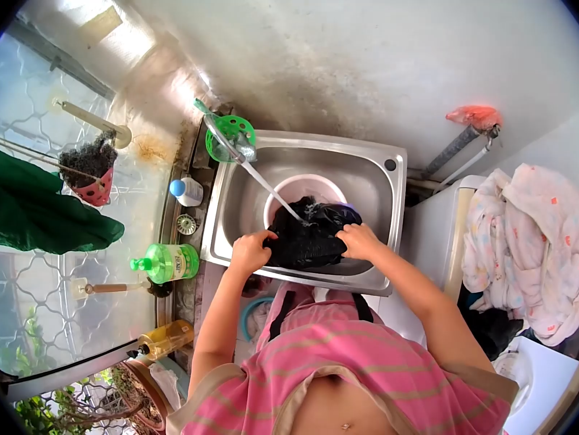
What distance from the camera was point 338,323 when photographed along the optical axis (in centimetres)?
32.2

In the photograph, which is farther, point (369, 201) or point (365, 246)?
point (369, 201)

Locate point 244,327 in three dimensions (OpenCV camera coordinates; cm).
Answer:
(-27.2, 66.5, 121.8)

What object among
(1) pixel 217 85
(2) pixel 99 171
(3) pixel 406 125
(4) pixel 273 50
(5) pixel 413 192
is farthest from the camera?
(5) pixel 413 192

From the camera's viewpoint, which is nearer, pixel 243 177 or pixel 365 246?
pixel 365 246

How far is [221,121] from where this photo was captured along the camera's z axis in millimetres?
533

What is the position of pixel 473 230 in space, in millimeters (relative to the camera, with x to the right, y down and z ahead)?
(418, 32, 377)

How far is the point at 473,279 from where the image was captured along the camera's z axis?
37.4 cm

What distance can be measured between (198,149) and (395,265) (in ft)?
2.36

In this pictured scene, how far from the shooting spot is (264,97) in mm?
733

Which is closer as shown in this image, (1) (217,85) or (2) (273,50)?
(2) (273,50)

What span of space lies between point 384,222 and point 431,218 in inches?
6.61

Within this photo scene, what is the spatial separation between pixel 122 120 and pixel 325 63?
22.54 inches

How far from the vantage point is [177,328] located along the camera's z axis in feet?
2.17

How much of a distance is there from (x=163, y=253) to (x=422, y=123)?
3.347 ft

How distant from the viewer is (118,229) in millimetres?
427

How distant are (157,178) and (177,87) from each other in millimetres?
295

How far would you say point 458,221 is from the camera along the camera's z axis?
458 mm

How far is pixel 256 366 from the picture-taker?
0.28m

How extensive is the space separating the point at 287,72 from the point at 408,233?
2.449 feet

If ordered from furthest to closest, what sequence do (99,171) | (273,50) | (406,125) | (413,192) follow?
(413,192)
(406,125)
(273,50)
(99,171)

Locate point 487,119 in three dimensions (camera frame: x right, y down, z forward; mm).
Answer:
(602, -298, 426)

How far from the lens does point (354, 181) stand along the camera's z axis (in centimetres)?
77.1
